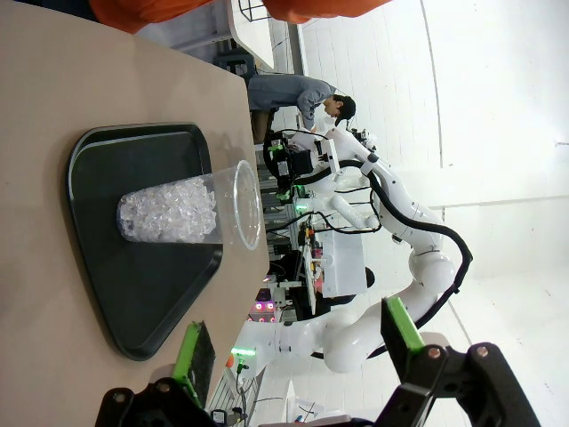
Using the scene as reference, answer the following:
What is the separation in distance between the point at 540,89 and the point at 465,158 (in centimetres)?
165.8

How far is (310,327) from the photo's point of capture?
2.992 feet

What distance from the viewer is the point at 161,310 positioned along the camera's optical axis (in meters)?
0.407

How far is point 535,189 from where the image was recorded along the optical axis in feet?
12.010

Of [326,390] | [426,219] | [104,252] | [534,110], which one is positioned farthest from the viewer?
[534,110]

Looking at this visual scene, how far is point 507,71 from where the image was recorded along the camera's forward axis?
3.228 metres

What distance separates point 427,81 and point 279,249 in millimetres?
2828

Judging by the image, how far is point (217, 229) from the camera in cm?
30.5

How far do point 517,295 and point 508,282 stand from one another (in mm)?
390

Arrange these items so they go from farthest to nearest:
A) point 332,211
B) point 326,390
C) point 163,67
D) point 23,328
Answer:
point 326,390 → point 332,211 → point 163,67 → point 23,328

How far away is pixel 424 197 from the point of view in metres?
4.031

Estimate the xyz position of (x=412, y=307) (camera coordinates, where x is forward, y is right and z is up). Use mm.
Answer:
(794, 321, -202)

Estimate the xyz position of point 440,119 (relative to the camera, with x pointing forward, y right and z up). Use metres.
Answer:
(3.652, 1.910, 1.430)

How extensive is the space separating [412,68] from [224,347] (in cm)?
403.6

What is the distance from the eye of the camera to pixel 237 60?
2638 mm

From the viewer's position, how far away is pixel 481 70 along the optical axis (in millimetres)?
3314

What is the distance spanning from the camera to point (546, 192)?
3.629 meters

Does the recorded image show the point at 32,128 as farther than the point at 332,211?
No

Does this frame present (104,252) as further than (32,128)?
Yes

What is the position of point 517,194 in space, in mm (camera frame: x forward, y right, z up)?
(3740, 3200, 519)

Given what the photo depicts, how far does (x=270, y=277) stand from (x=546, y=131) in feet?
13.900

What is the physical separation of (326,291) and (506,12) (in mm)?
4397
